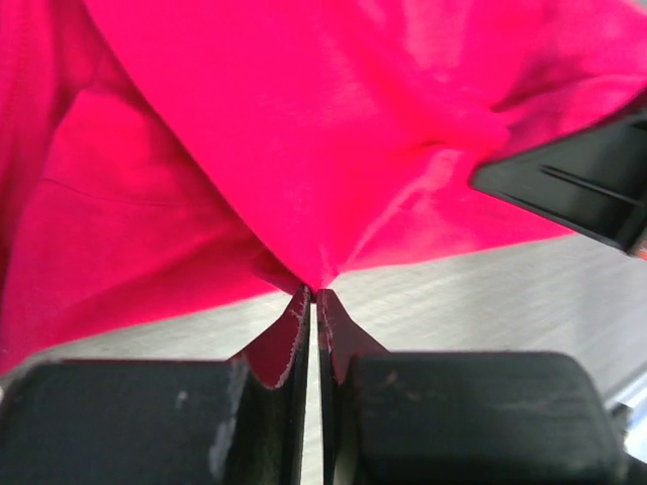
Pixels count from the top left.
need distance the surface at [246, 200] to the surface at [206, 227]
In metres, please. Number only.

0.02

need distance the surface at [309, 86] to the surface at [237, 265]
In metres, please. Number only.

0.09

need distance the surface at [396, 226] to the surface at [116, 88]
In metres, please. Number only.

0.15

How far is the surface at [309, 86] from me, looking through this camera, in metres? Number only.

0.18

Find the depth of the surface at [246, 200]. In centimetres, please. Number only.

17

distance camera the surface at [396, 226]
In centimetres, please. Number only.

22

